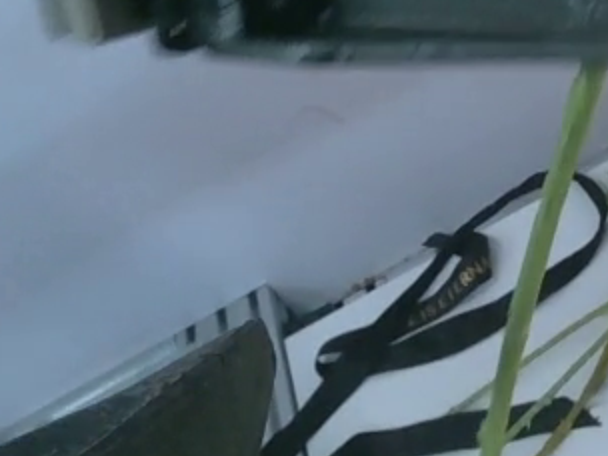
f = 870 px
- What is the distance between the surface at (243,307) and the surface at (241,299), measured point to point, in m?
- ~0.010 m
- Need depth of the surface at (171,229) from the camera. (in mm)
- ~704 mm
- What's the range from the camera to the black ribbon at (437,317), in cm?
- ~62.0 cm
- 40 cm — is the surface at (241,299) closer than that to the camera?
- no
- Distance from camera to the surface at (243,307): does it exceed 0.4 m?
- yes
